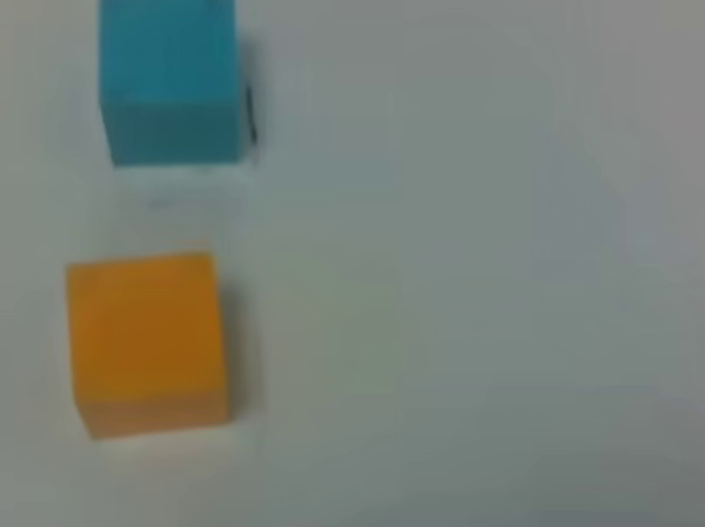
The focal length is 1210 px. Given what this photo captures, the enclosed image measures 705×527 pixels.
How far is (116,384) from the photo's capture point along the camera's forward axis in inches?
12.29

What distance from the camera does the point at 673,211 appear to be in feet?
1.263

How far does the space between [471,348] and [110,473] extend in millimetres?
112

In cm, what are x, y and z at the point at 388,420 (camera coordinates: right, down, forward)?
(1.1, 4.5, 35.0)

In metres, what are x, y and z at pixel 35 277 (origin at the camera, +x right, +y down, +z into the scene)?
(-0.096, 0.004, 0.364)

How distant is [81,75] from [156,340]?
0.120 m

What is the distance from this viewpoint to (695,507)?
0.344 m

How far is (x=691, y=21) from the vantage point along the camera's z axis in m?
0.417

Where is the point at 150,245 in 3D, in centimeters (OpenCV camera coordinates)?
(-6.2, -0.6, 37.1)

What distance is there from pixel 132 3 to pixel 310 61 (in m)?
0.068

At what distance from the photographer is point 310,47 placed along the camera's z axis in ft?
1.334

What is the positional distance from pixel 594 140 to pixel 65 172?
16.7 cm

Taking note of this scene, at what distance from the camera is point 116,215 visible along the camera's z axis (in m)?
0.375

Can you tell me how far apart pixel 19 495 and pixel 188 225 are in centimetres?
9.7

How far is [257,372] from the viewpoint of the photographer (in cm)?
35.4

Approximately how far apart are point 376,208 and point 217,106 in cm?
6.2

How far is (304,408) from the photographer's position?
0.350 meters

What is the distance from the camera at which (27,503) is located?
0.333 metres
